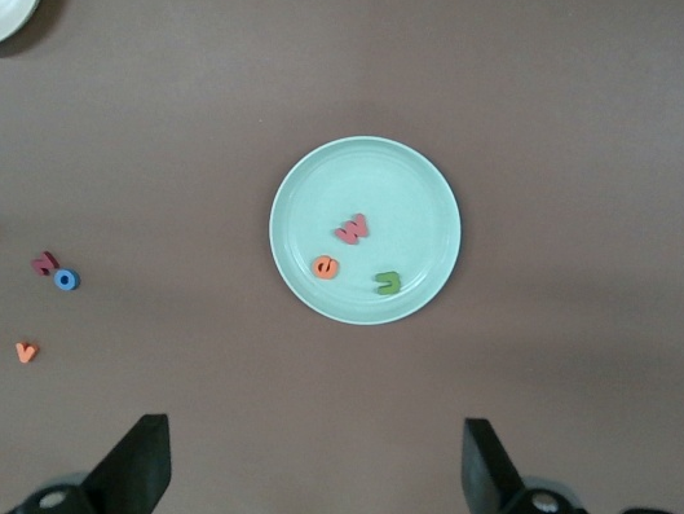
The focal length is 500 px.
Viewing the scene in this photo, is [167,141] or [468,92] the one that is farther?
[167,141]

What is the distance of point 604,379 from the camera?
21.62 inches

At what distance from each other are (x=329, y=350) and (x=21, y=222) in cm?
39.1

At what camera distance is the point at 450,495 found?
603 millimetres

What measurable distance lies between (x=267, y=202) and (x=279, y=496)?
1.210 ft

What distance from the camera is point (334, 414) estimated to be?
59.8cm

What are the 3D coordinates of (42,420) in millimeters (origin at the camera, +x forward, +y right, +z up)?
(648, -384, -208)

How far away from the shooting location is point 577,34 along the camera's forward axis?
1.569 ft

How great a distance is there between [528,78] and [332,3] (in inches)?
8.30

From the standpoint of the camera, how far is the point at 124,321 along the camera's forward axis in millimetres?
604

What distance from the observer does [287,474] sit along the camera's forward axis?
624 millimetres

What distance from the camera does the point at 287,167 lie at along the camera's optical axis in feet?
1.774

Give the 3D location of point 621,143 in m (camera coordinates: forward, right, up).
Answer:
(0.495, 0.283, 0.115)

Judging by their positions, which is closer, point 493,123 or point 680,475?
point 493,123

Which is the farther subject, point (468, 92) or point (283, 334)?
point (283, 334)

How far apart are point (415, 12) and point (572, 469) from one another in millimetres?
535

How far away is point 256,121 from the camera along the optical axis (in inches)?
21.02

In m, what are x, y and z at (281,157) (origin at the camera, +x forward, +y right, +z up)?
(0.539, -0.065, 0.108)

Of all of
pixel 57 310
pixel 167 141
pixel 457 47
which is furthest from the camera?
pixel 57 310

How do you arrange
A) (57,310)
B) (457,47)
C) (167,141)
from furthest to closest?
1. (57,310)
2. (167,141)
3. (457,47)

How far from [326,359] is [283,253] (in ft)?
0.448

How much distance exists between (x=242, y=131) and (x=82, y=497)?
0.468 metres

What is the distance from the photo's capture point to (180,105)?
54.0 cm
